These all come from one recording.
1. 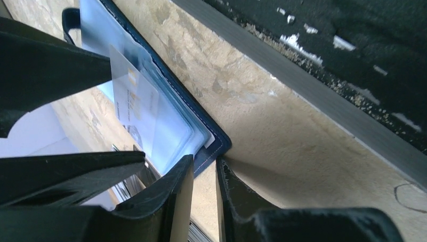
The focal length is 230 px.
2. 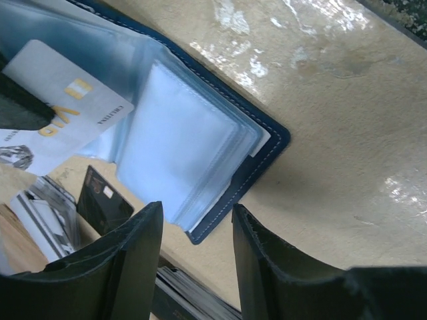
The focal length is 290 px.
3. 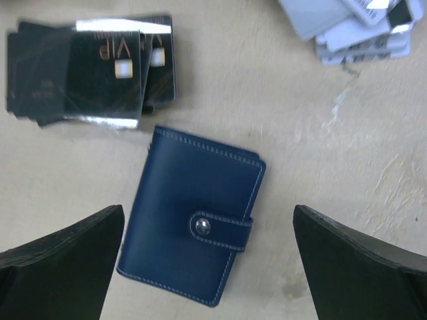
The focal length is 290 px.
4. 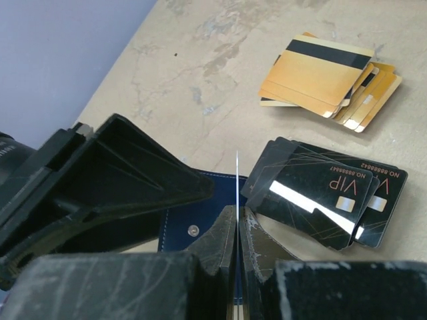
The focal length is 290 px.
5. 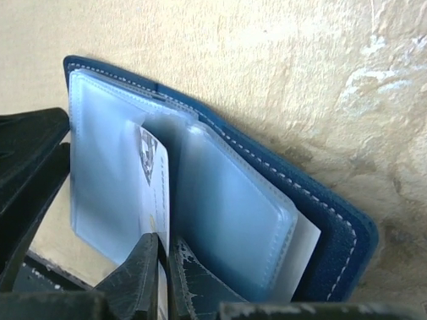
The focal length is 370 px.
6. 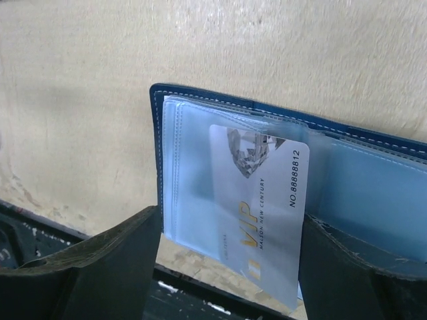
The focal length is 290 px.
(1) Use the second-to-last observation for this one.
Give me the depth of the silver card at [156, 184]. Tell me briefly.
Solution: 0.136 m or so.
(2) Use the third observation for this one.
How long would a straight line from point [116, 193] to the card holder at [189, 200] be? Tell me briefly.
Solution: About 0.059 m apart.
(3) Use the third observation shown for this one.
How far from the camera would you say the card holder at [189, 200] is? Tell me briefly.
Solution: Somewhere near 0.190 m.
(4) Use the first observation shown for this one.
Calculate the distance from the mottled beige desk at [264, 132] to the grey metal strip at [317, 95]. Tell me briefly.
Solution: Estimated: 0.034 m.
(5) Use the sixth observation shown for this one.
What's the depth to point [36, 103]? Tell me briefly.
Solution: Roughly 0.224 m.
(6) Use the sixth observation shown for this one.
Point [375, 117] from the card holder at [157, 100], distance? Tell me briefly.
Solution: Approximately 0.110 m.
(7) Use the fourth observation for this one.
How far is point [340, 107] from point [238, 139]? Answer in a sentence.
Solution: The distance is about 0.115 m.
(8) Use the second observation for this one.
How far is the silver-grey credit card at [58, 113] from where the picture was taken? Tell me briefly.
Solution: Roughly 0.142 m.
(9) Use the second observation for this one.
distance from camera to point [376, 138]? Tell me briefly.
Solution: Close to 0.112 m.
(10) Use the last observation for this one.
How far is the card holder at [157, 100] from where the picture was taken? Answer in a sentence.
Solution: Its depth is about 0.164 m.
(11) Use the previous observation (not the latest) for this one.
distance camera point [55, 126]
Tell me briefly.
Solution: Roughly 0.170 m.
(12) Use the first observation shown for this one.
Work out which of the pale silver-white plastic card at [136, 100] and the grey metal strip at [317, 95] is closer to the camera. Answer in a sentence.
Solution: The grey metal strip is the nearer one.
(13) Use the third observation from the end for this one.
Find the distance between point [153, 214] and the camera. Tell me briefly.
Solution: 0.231 m or so.
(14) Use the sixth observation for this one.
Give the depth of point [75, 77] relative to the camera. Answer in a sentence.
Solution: I'd say 0.193 m.
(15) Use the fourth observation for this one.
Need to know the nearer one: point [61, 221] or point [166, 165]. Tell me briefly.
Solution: point [61, 221]
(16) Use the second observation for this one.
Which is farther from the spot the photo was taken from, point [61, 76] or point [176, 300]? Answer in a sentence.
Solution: Point [176, 300] sits farther back.
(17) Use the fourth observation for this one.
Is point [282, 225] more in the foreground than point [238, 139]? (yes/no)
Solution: yes
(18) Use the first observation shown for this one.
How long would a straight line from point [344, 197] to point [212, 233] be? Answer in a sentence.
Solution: That's roughly 0.168 m.
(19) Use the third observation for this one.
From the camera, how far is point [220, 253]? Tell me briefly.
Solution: Roughly 0.190 m.
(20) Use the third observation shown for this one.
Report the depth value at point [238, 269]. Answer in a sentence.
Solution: It's about 0.202 m away.
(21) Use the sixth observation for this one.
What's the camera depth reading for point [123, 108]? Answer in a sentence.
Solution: It's 0.183 m away.
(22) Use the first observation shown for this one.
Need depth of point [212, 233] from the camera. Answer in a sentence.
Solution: I'd say 0.230 m.
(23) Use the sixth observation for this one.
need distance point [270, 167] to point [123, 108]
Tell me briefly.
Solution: Roughly 0.107 m.
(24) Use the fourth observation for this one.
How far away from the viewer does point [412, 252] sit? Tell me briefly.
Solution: Approximately 0.173 m.
